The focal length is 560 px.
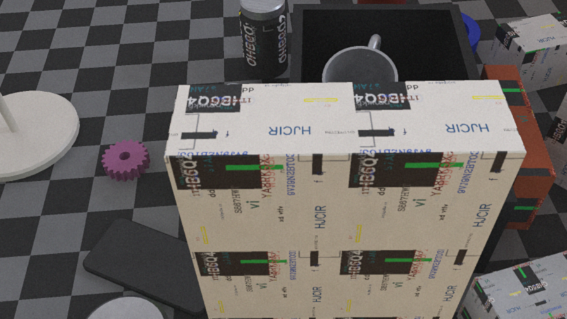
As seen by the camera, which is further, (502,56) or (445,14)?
(502,56)

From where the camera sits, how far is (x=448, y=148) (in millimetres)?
298

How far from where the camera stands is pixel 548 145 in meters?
0.61

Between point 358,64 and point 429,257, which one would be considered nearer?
point 429,257

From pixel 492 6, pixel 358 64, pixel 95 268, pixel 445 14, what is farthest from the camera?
pixel 492 6

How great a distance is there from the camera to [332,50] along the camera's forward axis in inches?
28.29

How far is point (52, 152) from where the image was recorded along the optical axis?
2.203ft

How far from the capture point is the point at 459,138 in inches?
11.92

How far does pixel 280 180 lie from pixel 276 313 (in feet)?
0.54

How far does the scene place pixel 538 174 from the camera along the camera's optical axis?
532 millimetres

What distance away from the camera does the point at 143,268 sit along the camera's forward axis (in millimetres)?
569

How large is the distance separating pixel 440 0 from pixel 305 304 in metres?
0.64

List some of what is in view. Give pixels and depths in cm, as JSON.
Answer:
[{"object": "jar", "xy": [264, 37], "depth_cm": 71.3}, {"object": "gear", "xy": [126, 160], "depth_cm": 65.8}, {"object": "box", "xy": [340, 193], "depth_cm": 32.3}, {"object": "phone", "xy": [147, 265], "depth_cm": 57.1}]

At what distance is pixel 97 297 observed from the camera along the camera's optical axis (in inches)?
21.94

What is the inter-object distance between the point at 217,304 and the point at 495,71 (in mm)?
417

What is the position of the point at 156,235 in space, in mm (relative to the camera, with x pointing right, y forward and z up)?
(-136, 596, -81)

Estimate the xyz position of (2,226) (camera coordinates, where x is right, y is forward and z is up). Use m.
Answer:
(-0.313, 0.618, -0.074)

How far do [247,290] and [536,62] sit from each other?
0.50 m
